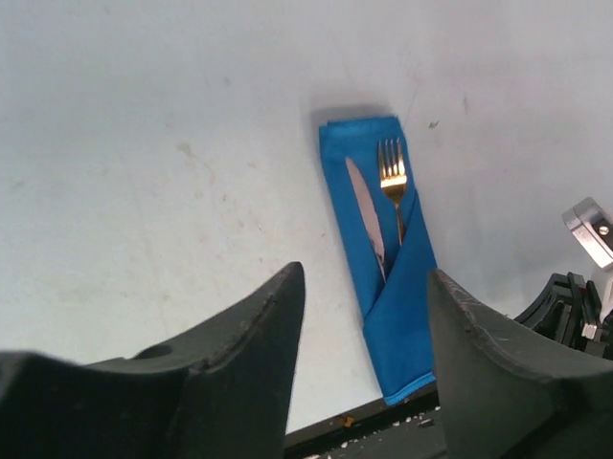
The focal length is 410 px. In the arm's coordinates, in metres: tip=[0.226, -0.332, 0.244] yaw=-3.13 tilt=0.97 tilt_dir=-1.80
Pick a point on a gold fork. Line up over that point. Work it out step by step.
Gold fork: at (391, 158)
Spot straight below the gripper: (278, 262)
Offset right in the image: about 0.100 m
Offset up in the image: about 0.097 m
Image right, in the arm's axes = (cos(yaw), sin(yaw)) = (cos(-3.13), sin(-3.13)) = (-1.000, -0.012)
Image up, in the arm's axes = (-sin(yaw), cos(yaw)) = (0.012, -1.000)
Move = offset right * image right + offset up * image up = 0.100 * (-1.000, -0.012) + 0.097 * (0.012, -1.000) = (-0.099, -0.098) m
Target = tip + move = (0.226, -0.332) + (-0.099, -0.098) = (0.127, -0.430) m
Distance to move = sqrt((-0.099)^2 + (-0.098)^2) = 0.139 m
Lined up already (within 0.02 m)? 0.139 >= 0.02, so no
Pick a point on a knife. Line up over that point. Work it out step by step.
Knife: at (360, 188)
Spot straight below the gripper: (278, 262)
Offset right in the image: about 0.072 m
Offset up in the image: about 0.067 m
Image right, in the arm's axes = (cos(yaw), sin(yaw)) = (cos(-3.13), sin(-3.13)) = (-1.000, -0.012)
Image up, in the arm's axes = (-sin(yaw), cos(yaw)) = (0.012, -1.000)
Move = offset right * image right + offset up * image up = 0.072 * (-1.000, -0.012) + 0.067 * (0.012, -1.000) = (-0.071, -0.068) m
Target = tip + move = (0.226, -0.332) + (-0.071, -0.068) = (0.155, -0.400) m
Distance to move = sqrt((-0.071)^2 + (-0.068)^2) = 0.098 m
Lined up already (within 0.02 m)? 0.098 >= 0.02, so no
